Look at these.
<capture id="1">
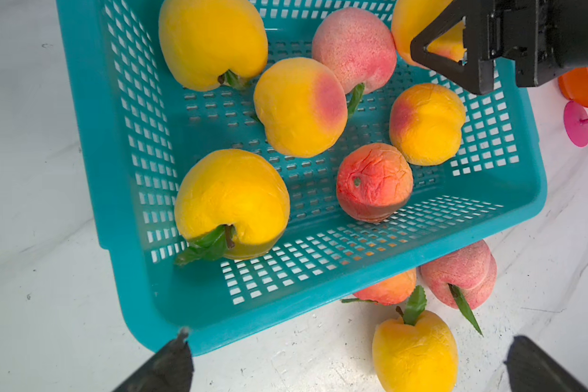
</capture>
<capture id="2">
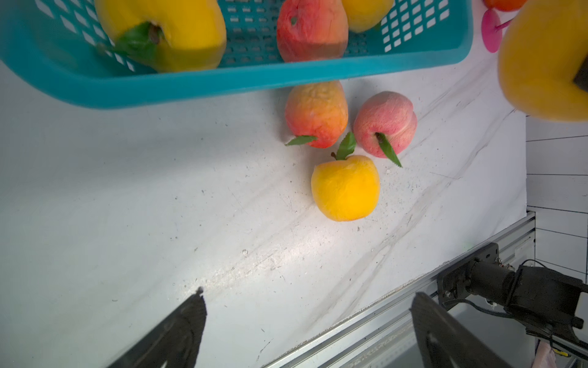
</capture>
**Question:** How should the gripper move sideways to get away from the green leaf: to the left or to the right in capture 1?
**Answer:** Left

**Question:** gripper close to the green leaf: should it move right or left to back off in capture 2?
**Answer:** Left

